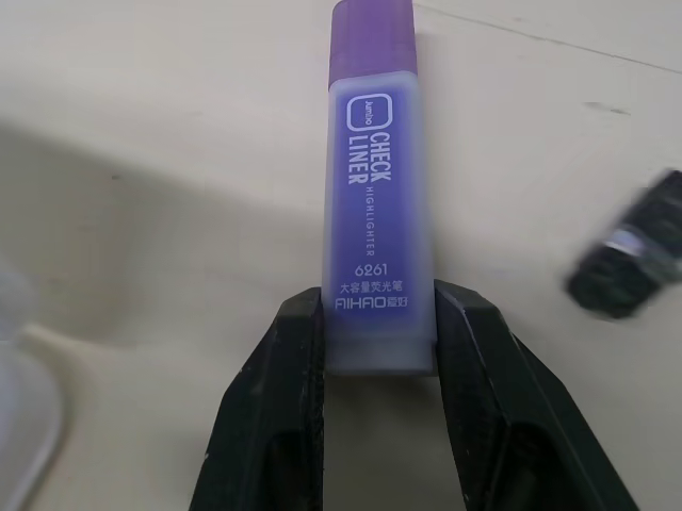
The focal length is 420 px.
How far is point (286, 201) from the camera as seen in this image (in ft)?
0.412

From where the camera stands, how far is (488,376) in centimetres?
6.4

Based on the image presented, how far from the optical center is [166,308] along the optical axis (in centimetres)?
11.2

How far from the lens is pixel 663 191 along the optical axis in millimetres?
96

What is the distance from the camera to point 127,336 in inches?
4.32

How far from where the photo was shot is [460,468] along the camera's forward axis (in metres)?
0.073

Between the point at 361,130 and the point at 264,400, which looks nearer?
the point at 264,400

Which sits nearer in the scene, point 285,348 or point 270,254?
point 285,348

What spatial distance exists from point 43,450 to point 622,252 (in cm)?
14.3

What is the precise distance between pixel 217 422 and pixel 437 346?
46 mm

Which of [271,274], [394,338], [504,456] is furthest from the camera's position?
[271,274]

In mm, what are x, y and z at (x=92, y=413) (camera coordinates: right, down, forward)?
(-60, 40, 103)

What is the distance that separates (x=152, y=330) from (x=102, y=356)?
14mm

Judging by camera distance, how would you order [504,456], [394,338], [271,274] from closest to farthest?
[504,456]
[394,338]
[271,274]

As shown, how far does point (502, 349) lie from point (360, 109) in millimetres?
69

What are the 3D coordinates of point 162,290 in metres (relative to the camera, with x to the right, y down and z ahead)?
(-0.047, 0.010, 0.115)

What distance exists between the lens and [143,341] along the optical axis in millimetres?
109

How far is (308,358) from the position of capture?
6.9 centimetres

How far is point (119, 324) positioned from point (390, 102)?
9.2 cm

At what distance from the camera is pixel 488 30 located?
14.6 cm

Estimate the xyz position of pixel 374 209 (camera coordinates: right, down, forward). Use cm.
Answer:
(0.9, -1.0, 9.5)

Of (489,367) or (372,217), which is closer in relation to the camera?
(489,367)
